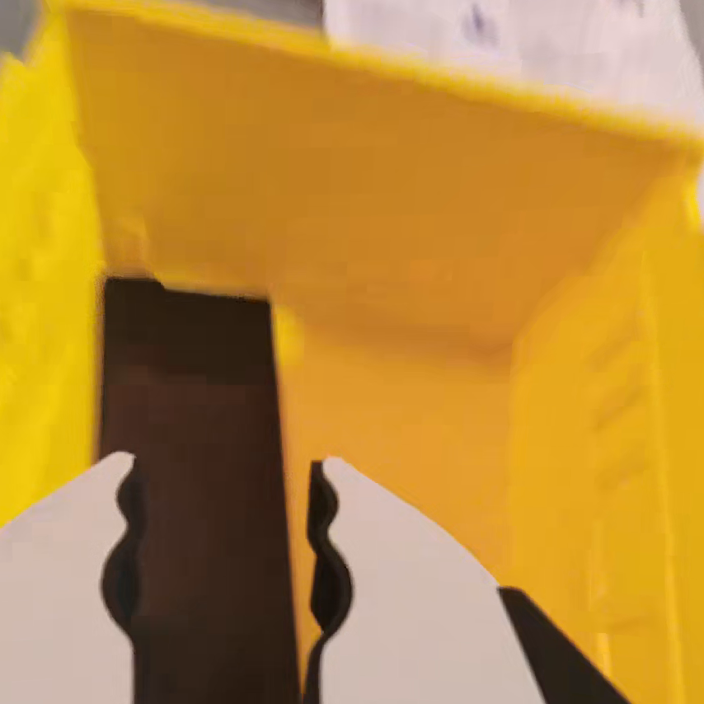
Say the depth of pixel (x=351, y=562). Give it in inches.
3.8 in
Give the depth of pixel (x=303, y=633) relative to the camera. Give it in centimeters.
22.5 cm
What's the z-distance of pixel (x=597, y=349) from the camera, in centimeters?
26.1 cm
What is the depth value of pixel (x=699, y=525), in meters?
0.185 m
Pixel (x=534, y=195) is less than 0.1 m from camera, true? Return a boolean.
false
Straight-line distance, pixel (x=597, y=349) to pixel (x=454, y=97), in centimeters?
9.8 cm
